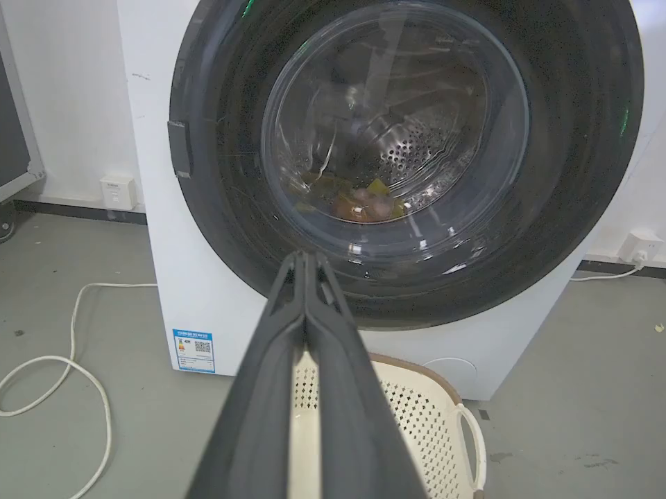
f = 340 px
I'd like to know which is nearer the camera: the surface at column 28, row 225 or the surface at column 524, row 190.

The surface at column 524, row 190.

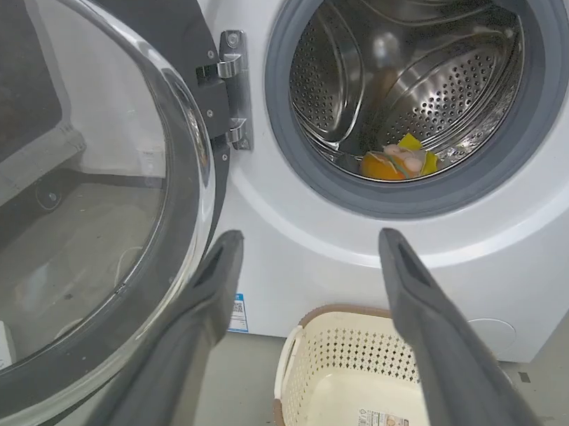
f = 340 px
I'd like to know which is nearer the camera: the surface at column 407, row 59 or the surface at column 242, row 115.

The surface at column 242, row 115.

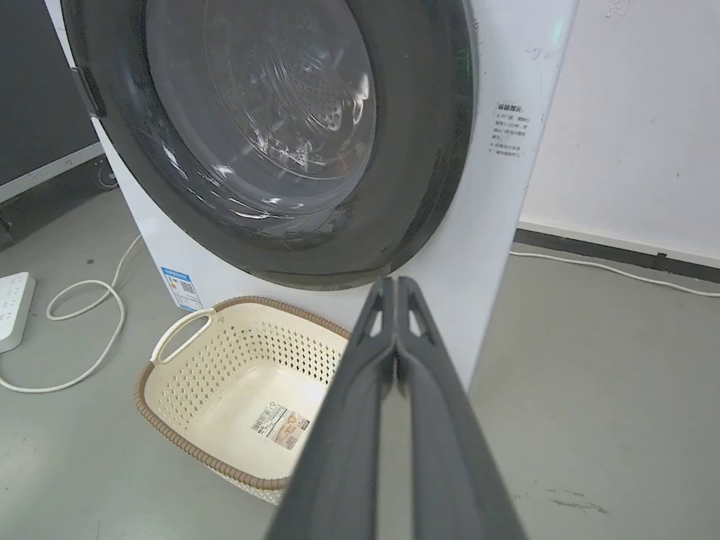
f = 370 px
I'd like to know which is nearer the camera: the surface at column 586, row 398 or the surface at column 661, row 307.

The surface at column 586, row 398.

